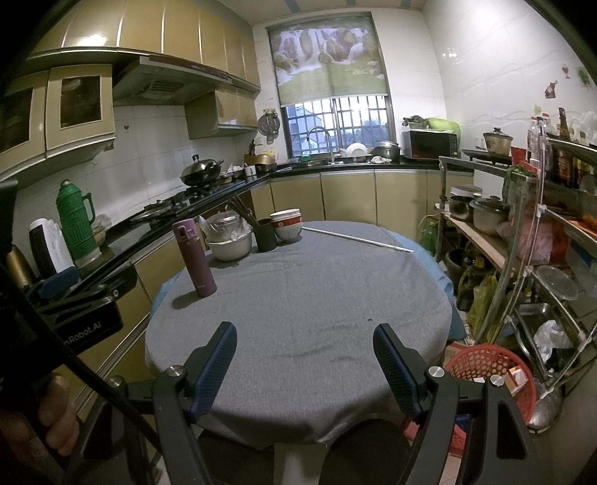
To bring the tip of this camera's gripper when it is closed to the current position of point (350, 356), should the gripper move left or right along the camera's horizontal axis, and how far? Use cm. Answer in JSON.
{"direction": "right", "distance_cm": 8.6}

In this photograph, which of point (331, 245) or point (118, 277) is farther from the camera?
point (331, 245)

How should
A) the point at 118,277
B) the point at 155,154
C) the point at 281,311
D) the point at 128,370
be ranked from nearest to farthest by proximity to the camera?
the point at 118,277 → the point at 281,311 → the point at 128,370 → the point at 155,154

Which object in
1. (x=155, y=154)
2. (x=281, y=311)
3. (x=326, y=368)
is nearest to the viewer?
(x=326, y=368)

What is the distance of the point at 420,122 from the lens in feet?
4.94

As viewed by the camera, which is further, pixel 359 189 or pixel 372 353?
pixel 359 189

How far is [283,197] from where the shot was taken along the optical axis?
6.174 ft

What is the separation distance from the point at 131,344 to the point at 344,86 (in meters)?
2.62

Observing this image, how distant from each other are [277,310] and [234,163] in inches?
89.60

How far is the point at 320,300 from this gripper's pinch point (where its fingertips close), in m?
0.41

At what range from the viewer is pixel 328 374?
35.2cm

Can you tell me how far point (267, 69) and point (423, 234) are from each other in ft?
7.51

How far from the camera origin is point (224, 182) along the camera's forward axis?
175.4cm

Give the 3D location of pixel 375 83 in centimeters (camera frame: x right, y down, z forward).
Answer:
(73.6, -180.7, 169.1)

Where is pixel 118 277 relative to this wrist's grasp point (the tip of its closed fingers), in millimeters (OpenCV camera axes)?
(-137, -26, 1)

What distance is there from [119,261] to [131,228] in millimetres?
562

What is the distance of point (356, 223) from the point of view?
3.122ft

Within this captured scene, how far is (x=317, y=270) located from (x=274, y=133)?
2054mm

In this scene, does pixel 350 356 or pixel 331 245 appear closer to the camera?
pixel 350 356

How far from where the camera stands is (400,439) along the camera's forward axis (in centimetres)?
26.5

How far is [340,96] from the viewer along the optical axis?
1.87 m

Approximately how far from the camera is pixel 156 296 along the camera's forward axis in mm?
635

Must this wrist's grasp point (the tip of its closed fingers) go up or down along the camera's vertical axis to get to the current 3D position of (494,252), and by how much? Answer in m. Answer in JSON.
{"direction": "up", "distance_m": 0.074}

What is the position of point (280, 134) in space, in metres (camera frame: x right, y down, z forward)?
(-0.230, -1.373, 2.161)

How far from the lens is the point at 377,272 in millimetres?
600

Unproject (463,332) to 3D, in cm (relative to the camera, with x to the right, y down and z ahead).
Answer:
(52.2, 22.6, 58.3)

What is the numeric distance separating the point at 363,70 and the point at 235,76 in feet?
4.15
